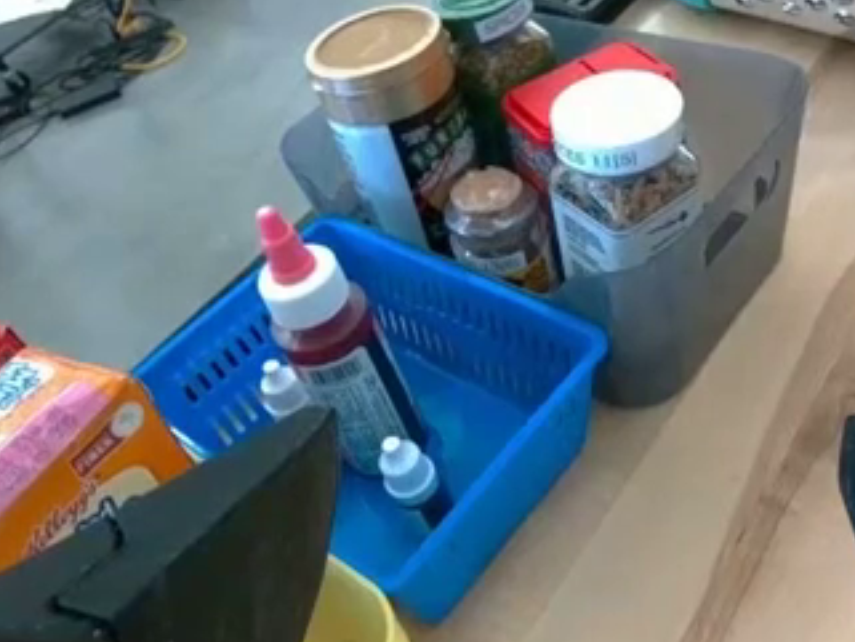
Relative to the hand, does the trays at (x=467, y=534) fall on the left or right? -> left
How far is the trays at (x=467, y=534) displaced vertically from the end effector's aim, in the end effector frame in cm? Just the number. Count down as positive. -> 10.8
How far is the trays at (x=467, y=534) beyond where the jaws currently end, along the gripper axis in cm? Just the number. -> 13.3
